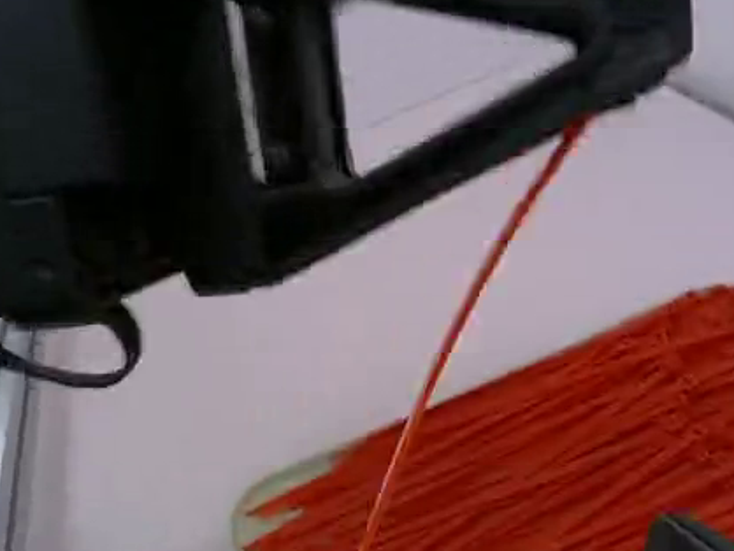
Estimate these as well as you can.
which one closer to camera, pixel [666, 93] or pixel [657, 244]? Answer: pixel [657, 244]
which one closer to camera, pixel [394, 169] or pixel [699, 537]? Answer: pixel [699, 537]
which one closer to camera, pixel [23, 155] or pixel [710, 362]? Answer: pixel [23, 155]
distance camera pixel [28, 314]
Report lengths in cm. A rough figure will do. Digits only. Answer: 10
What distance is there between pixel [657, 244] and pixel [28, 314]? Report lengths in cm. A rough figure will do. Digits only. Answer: 51
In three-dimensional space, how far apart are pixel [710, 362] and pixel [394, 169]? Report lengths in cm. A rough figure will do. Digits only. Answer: 38
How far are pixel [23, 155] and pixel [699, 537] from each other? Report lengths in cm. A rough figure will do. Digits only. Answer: 10
